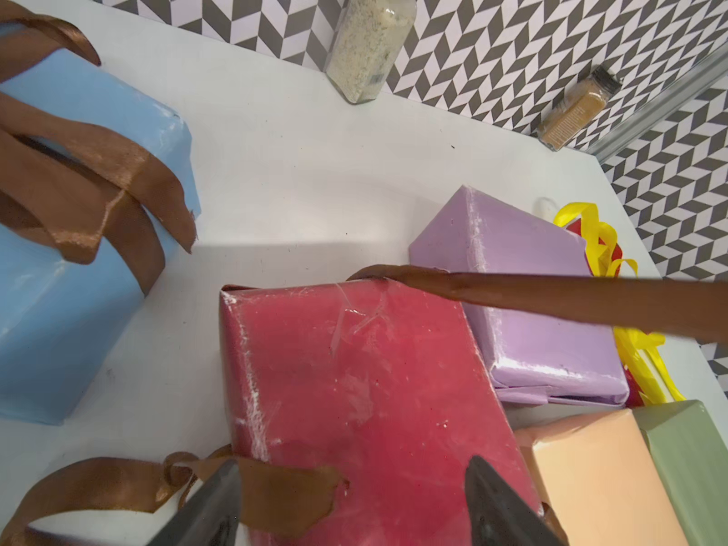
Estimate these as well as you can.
[request] What lateral offset do the fingertips have to make up to be aligned with the light blue box seen at [17, 283] in cm? Roughly is fine. Spell it out.
[reply] left by ten centimetres
[request] Give the distance from the end effector fingertips to the dark red paper-wrapped gift box seen at [373, 378]. (Unit: cm) Roughly is fine. Spell it out.
[reply] four centimetres
[request] Should the arm shift up or down, in the image from its camera, to be aimed at the light blue box seen at [17, 283]?
[reply] up
